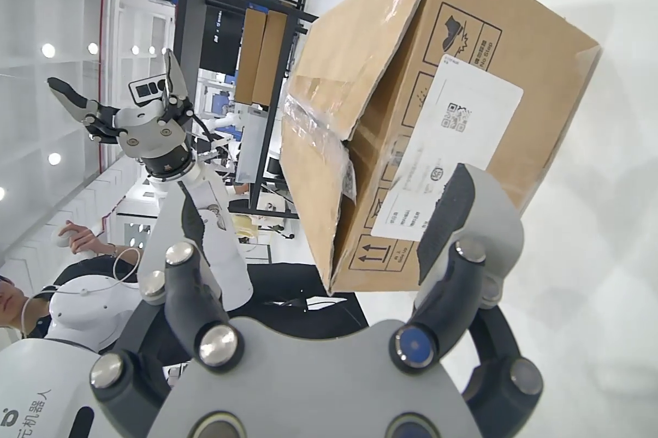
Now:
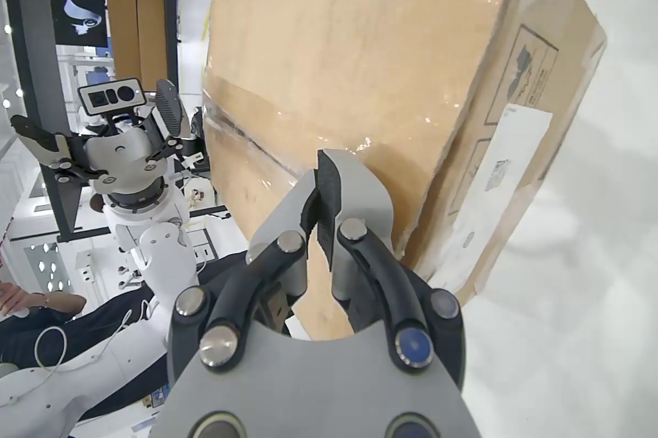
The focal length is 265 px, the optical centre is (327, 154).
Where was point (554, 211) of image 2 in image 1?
[556, 213]
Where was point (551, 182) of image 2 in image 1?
[555, 184]
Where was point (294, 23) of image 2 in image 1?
[346, 29]
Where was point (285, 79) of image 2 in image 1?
[335, 64]
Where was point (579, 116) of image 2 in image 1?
[581, 122]
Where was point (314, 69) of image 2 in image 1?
[349, 53]
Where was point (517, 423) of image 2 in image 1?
out of view
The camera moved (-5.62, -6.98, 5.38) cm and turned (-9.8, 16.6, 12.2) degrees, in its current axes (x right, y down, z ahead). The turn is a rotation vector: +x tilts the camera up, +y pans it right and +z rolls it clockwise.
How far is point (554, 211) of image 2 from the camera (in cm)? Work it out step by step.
Match in image 1: (556, 213)
Lens distortion: too large to triangulate
Depth by eye ≈ 19.6 cm
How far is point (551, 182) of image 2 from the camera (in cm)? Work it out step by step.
Match in image 1: (555, 184)
Lens distortion: too large to triangulate
Depth by eye ≈ 19.5 cm
